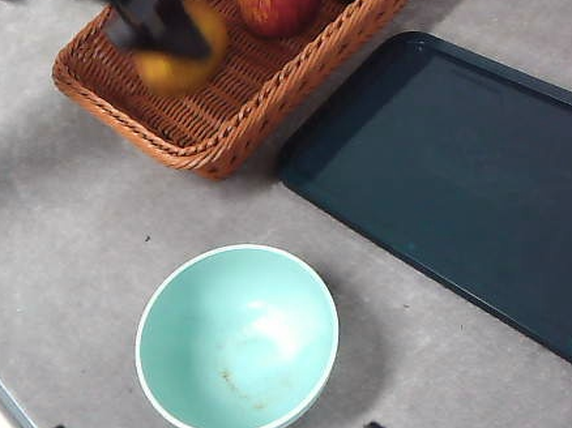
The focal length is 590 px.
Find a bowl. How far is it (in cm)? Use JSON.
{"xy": [238, 330], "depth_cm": 39.4}
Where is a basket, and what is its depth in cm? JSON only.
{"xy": [188, 127], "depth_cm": 48.3}
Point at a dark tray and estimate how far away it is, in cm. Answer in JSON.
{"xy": [479, 170], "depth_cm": 39.6}
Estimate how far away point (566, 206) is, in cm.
36.8
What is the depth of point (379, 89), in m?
0.45
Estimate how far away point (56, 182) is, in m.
0.51
